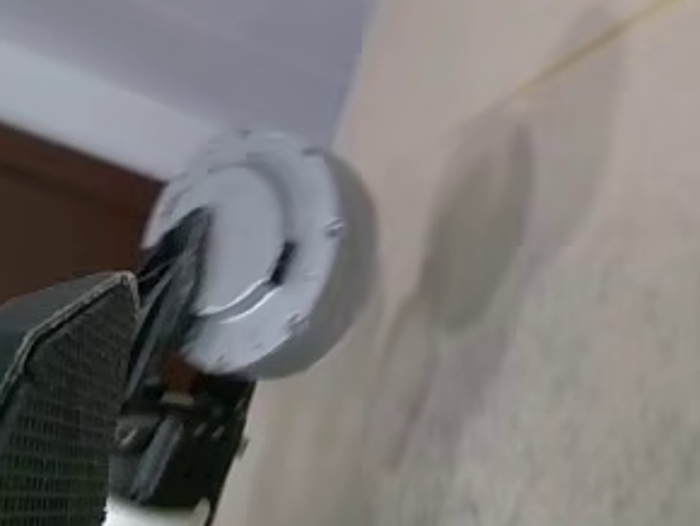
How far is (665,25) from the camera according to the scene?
33.2cm

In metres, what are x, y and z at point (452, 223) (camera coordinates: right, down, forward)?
(0.051, -0.020, 0.472)

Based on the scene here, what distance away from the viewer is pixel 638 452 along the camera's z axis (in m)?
0.269

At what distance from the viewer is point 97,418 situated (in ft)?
0.304

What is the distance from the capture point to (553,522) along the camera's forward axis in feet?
0.989

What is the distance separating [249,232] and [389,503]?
16.6 cm

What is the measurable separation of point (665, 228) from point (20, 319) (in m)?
0.247

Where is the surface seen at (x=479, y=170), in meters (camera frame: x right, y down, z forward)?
(0.063, -0.046, 0.461)

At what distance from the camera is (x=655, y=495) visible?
25.6cm

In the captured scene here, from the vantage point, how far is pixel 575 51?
0.395 meters

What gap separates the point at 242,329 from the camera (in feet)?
1.068

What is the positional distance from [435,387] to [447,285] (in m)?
0.052

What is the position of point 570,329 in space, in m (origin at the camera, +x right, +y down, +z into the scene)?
(0.076, 0.022, 0.328)

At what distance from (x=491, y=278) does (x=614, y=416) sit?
0.409ft

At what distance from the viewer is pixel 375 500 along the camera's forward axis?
17.72 inches

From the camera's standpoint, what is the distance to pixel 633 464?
0.270m

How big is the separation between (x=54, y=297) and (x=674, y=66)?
0.273m

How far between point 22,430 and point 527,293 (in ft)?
1.014
